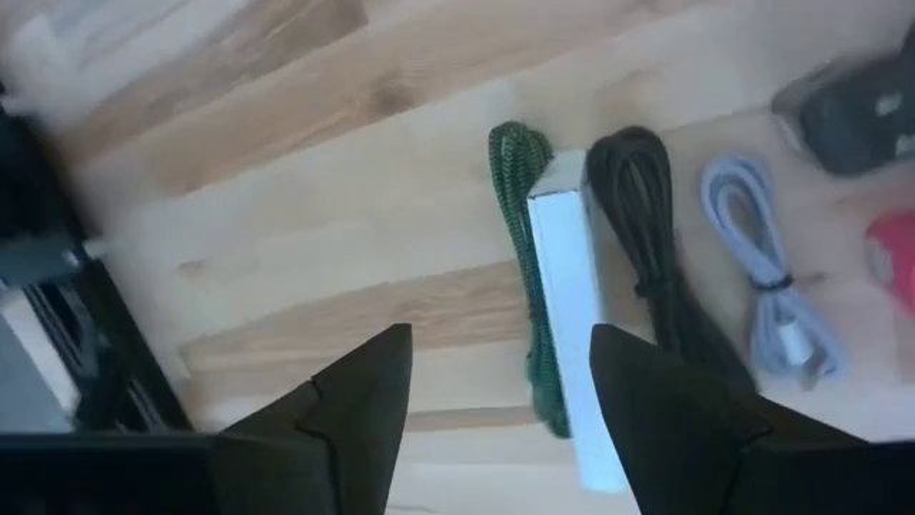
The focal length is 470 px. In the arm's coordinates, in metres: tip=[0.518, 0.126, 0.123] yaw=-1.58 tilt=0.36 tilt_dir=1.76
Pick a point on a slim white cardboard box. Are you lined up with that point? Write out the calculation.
Slim white cardboard box: at (574, 233)
Where the gripper would land: (543, 261)
Gap right in the image ≈ 0.009 m
Gap up in the image ≈ 0.010 m
Image right, in the arm's axes = (cos(yaw), sin(yaw)) = (cos(-1.58), sin(-1.58)) = (-0.009, -1.000)
Image up, in the arm's axes = (-sin(yaw), cos(yaw)) = (1.000, -0.009)
Move = gap right * image right + gap up * image up = 0.009 * (-0.009, -1.000) + 0.010 * (1.000, -0.009) = (0.010, -0.009) m
Target = tip + move = (0.518, 0.126) + (0.010, -0.009) = (0.528, 0.117) m
Distance to move = sqrt(0.010^2 + (-0.009)^2) = 0.013 m
Lined up (within 0.02 m)? 0.013 < 0.02, so yes
